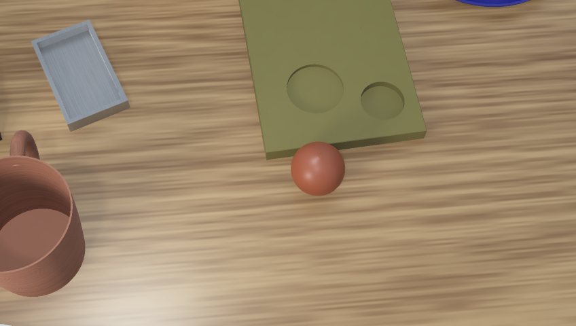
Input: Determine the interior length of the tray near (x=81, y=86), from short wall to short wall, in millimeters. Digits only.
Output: 77
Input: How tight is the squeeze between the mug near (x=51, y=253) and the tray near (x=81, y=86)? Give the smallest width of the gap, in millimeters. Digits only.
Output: 37
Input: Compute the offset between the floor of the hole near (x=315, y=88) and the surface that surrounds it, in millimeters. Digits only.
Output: 4
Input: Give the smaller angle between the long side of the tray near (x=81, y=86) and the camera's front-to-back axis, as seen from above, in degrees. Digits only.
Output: 30
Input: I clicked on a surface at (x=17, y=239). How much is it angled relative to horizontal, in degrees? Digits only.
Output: 0
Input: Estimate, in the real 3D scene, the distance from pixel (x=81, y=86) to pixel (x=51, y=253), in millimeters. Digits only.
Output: 176
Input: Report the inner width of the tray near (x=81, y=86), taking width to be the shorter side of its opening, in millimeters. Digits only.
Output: 42
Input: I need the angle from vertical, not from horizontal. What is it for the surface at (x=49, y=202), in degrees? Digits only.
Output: 7
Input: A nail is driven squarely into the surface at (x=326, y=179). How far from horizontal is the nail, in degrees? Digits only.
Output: 39
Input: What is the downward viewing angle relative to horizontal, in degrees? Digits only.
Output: 64
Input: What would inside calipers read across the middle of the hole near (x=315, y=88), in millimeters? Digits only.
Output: 45
